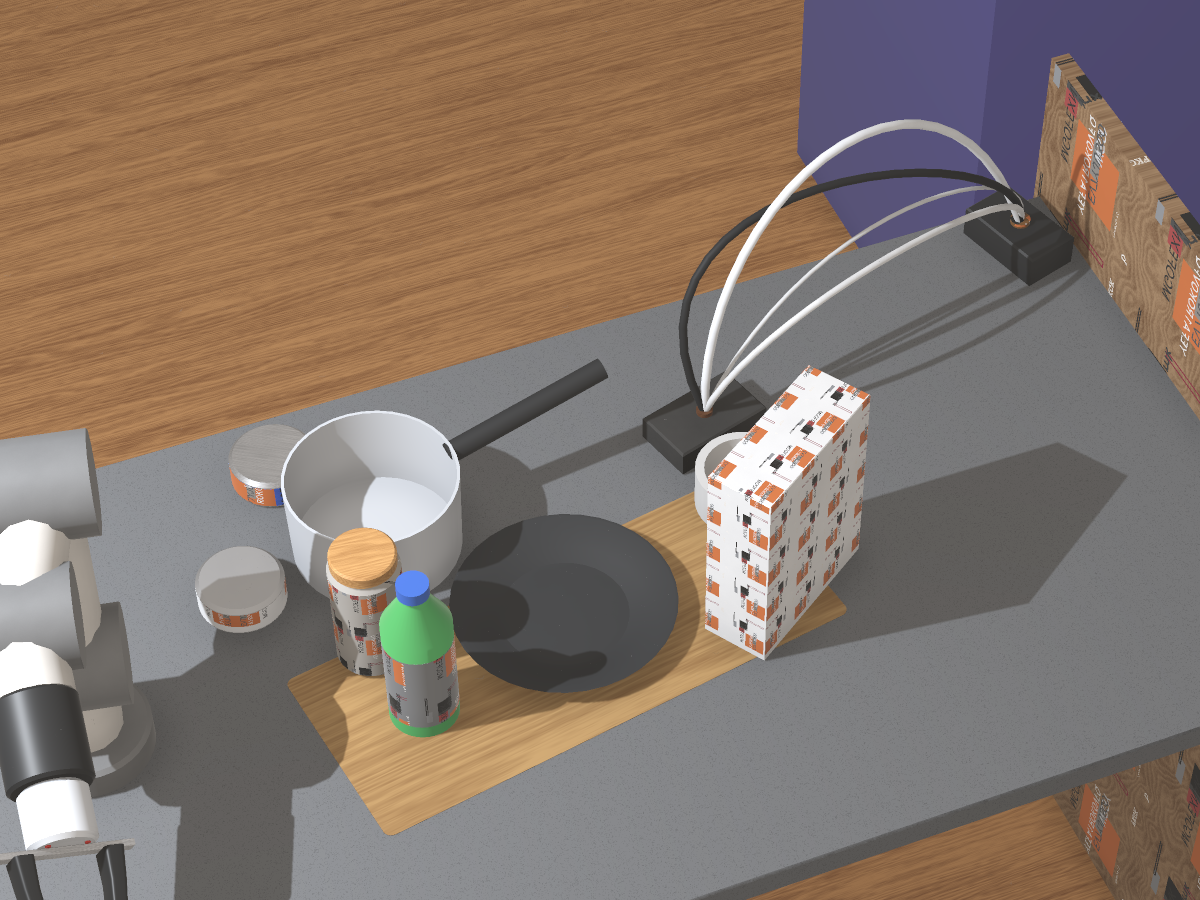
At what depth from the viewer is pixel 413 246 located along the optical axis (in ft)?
14.134

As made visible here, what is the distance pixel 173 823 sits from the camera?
8.612ft

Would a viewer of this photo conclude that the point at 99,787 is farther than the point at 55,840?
Yes

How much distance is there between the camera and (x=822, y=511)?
2691mm

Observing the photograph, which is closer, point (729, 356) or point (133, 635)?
point (133, 635)

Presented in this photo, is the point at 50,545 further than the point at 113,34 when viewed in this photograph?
No

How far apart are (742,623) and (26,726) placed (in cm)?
68.5

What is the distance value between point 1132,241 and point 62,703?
1.200 metres

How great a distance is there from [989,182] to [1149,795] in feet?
2.608

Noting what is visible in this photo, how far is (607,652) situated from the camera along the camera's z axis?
2.740m

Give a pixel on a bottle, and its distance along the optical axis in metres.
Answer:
(419, 659), 2.597 metres

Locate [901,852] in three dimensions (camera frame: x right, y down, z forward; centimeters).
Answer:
(36.9, 49.3, 358.6)

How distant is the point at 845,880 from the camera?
356.0 cm

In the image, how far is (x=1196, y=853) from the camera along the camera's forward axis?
3.256m

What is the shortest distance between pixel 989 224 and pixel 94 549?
0.984 metres

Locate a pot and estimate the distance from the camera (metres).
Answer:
(396, 480), 2.888 metres

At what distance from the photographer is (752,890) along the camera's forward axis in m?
2.587

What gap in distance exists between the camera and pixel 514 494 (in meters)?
2.879

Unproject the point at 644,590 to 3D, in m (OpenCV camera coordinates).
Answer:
(0.042, 0.133, 2.781)
